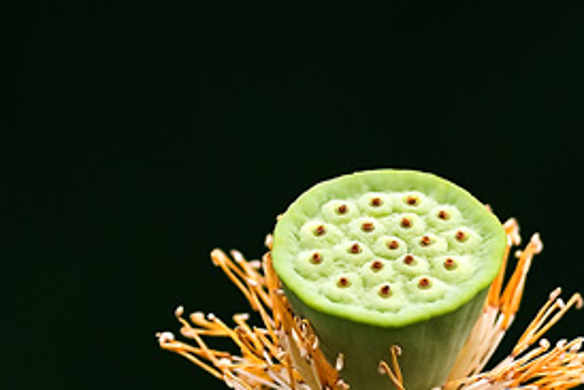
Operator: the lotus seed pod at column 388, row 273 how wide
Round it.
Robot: 0.03 m
